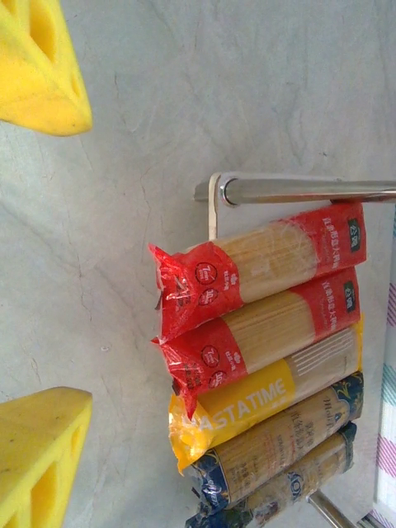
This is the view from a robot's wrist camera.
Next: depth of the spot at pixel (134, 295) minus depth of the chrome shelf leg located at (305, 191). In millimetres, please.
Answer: 134
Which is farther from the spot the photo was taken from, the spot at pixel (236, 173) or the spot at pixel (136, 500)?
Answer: spot at pixel (136, 500)
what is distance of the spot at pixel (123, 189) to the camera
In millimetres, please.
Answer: 341
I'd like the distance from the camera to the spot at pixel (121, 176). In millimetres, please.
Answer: 337
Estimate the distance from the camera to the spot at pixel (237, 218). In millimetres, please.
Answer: 336
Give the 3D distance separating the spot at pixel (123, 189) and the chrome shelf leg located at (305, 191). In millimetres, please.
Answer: 190
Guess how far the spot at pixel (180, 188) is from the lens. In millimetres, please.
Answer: 372
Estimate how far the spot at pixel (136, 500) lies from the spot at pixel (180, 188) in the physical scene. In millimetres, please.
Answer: 402
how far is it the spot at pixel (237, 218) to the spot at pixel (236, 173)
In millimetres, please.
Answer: 45
